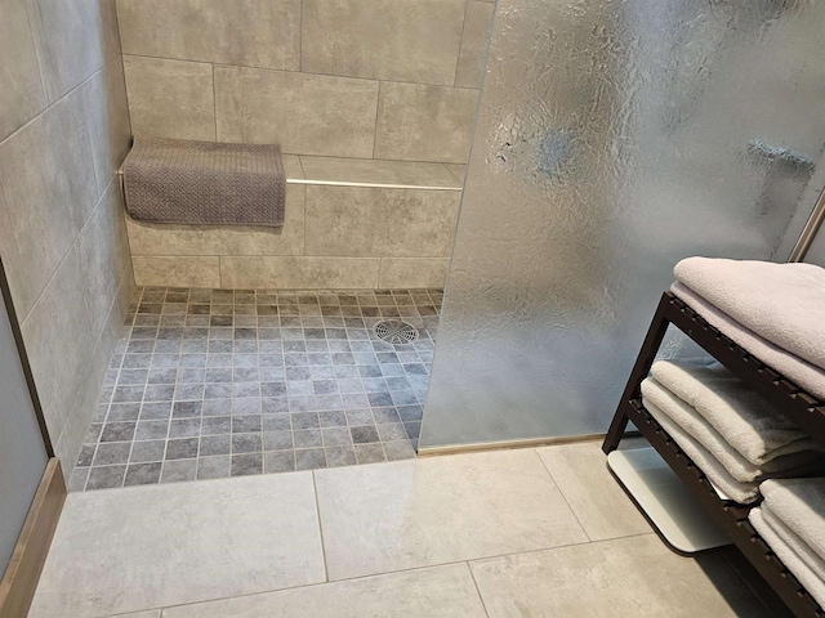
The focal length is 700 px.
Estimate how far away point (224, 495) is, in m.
1.60
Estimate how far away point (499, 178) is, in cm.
144.6
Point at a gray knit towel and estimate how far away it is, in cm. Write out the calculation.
Position in the image: (204, 183)
Edge pixels: (124, 178), (285, 188)
Apparent size = √((285 - 124)² + (188 - 178)²) = 161 px
Physical size ≈ 51.0 cm
Distance from the camera = focal length · physical size / apparent size = 700 · 51.0 / 161 = 221.7 cm
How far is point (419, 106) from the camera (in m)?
2.65
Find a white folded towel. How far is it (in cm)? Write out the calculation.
Position in the image: (719, 442)
Edge pixels: (642, 394), (798, 475)
Apparent size = √((798 - 642)² + (475 - 394)²) = 176 px
Physical size ≈ 36.6 cm
Distance from the camera = focal length · physical size / apparent size = 700 · 36.6 / 176 = 145.6 cm
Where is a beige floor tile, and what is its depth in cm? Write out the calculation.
Position in the image: (440, 511)
Edge pixels: (321, 522), (563, 501)
Apparent size = √((563 - 321)² + (522 - 501)²) = 243 px
Physical size ≈ 56.4 cm
Distance from the camera = focal length · physical size / apparent size = 700 · 56.4 / 243 = 162.5 cm
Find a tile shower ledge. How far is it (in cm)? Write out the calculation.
Position in the image: (373, 171)
Edge pixels: (120, 169), (463, 177)
Apparent size = √((463 - 120)² + (177 - 169)²) = 343 px
Physical size ≈ 122.3 cm
Distance from the camera = focal length · physical size / apparent size = 700 · 122.3 / 343 = 249.6 cm
